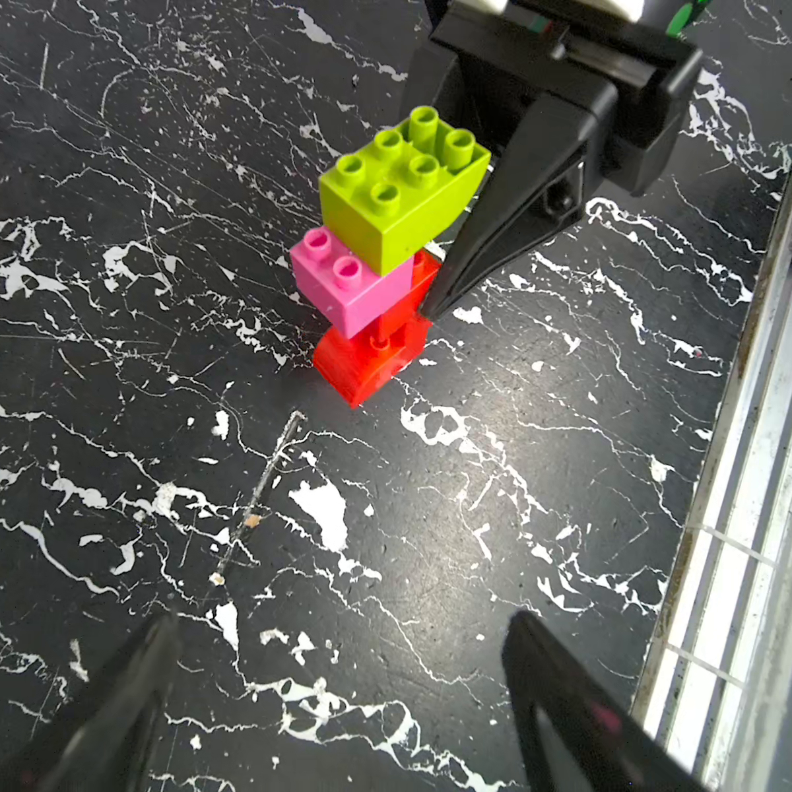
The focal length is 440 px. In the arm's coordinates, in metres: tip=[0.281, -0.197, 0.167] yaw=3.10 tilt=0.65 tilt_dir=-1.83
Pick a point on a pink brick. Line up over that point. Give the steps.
Pink brick: at (339, 284)
Where the gripper would land: (298, 532)
Error right in the image ~ 0.002 m
Error up in the image ~ 0.086 m
Image right, in the arm's axes = (cos(yaw), sin(yaw)) = (cos(3.10), sin(3.10)) = (-0.999, 0.042)
Image up, in the arm's axes = (-sin(yaw), cos(yaw)) = (-0.042, -0.999)
Move = error right * image right + error up * image up = 0.002 * (-0.999, 0.042) + 0.086 * (-0.042, -0.999) = (-0.006, -0.086) m
New position = tip + move = (0.281, -0.197) + (-0.006, -0.086) = (0.275, -0.283) m
Length of the move = sqrt((-0.006)**2 + (-0.086)**2) = 0.086 m
Already lined up (within 0.02 m)? 0.086 >= 0.02, so no
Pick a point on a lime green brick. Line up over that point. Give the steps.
Lime green brick: at (396, 191)
Where the gripper would land: (298, 532)
Error right in the image ~ 0.017 m
Error up in the image ~ 0.107 m
Image right, in the arm's axes = (cos(yaw), sin(yaw)) = (cos(3.10), sin(3.10)) = (-0.999, 0.042)
Image up, in the arm's axes = (-sin(yaw), cos(yaw)) = (-0.042, -0.999)
Move = error right * image right + error up * image up = 0.017 * (-0.999, 0.042) + 0.107 * (-0.042, -0.999) = (-0.021, -0.106) m
New position = tip + move = (0.281, -0.197) + (-0.021, -0.106) = (0.260, -0.303) m
Length of the move = sqrt((-0.021)**2 + (-0.106)**2) = 0.108 m
Already lined up (within 0.02 m)? 0.108 >= 0.02, so no
